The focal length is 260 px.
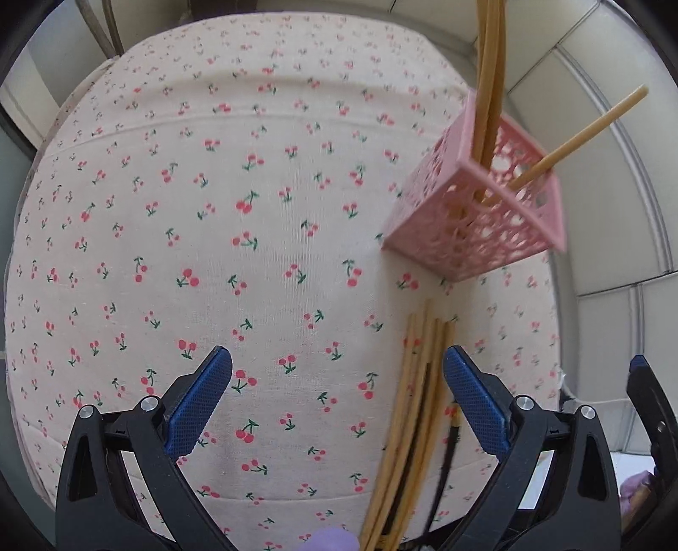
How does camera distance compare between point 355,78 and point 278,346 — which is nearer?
point 278,346

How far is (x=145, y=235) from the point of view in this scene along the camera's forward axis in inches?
5.87

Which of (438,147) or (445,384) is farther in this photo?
(445,384)

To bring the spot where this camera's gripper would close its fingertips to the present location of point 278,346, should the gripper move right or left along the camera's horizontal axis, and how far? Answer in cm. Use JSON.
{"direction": "left", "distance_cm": 3.8}

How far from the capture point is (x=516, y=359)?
195 mm

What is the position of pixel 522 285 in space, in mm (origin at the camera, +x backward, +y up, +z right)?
(-212, -9, 181)

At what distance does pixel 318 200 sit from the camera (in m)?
0.182

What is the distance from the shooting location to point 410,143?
213mm

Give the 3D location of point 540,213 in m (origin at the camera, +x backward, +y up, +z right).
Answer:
(-0.118, 0.037, 0.120)

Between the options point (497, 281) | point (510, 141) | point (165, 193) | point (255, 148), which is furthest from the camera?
point (497, 281)

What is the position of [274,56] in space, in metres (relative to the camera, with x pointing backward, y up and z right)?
(-0.199, 0.236, -0.069)

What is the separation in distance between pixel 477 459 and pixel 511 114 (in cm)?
101.8

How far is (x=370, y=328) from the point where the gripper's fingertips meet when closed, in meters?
0.047

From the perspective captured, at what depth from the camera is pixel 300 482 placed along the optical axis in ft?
0.457

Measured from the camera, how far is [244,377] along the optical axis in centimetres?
14.8

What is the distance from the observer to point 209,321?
150 mm

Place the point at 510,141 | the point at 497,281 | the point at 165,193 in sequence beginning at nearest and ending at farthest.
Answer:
the point at 510,141 < the point at 165,193 < the point at 497,281

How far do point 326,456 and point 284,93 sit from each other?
0.300 m

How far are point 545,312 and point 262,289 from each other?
0.277m

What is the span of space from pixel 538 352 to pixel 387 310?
0.600 feet

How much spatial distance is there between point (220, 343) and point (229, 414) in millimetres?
48

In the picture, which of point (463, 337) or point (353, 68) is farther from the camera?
point (353, 68)

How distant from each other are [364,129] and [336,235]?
0.353 ft

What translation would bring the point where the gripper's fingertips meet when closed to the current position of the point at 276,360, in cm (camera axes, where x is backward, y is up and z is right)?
(-2.5, -1.8, -3.9)

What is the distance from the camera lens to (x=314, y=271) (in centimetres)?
17.2

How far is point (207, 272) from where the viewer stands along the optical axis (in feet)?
0.511

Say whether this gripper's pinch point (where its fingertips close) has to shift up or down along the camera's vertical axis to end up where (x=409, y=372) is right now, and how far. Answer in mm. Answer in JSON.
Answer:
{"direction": "down", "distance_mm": 32}
